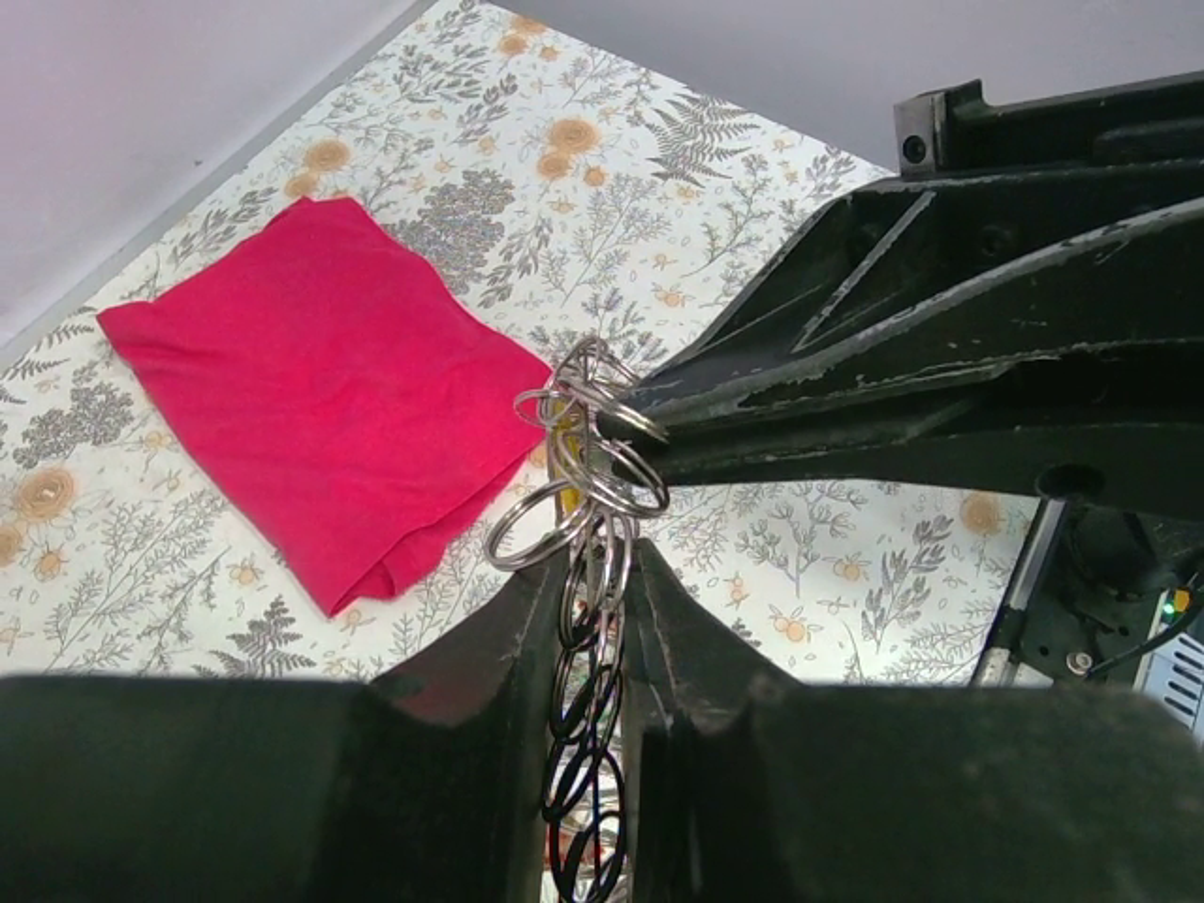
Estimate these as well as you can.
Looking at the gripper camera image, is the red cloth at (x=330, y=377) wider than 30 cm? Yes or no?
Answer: no
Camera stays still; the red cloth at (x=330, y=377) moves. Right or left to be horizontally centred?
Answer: right
